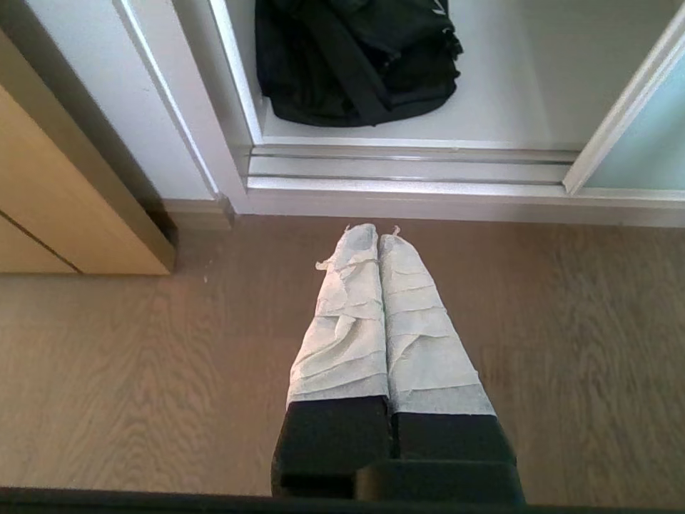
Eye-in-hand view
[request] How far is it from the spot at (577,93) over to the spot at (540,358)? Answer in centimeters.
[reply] approx 47.3 cm
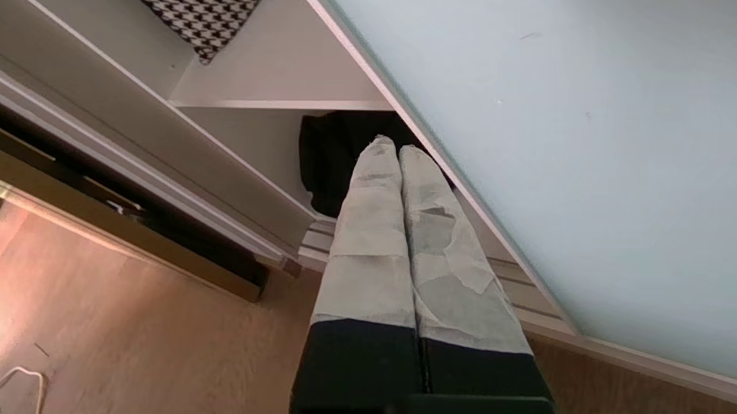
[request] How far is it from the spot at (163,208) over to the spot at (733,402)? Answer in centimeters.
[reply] approx 104.3 cm
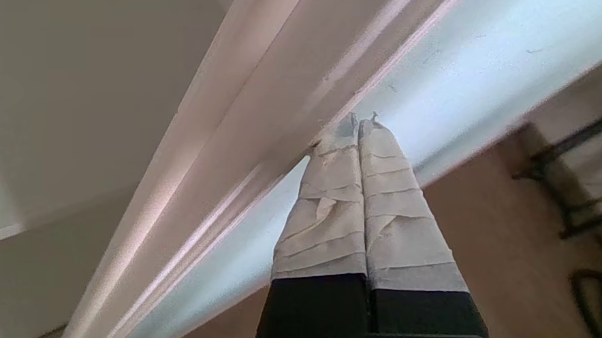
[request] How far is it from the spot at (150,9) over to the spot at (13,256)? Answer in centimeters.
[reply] approx 44.4 cm
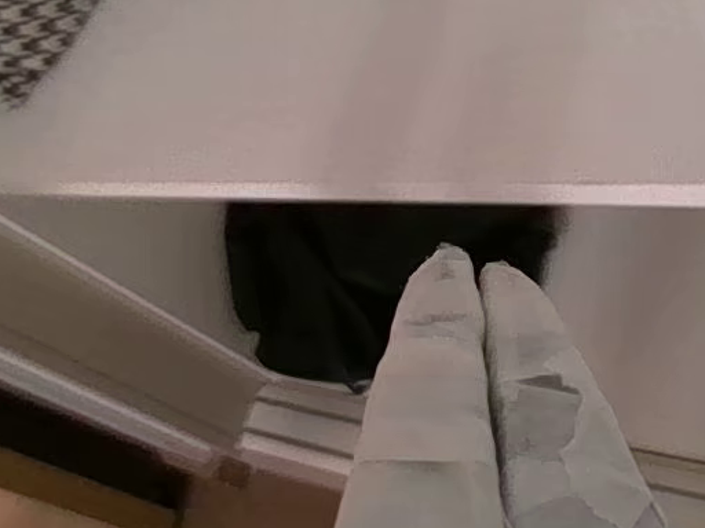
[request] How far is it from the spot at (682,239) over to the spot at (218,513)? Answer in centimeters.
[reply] approx 68.6 cm
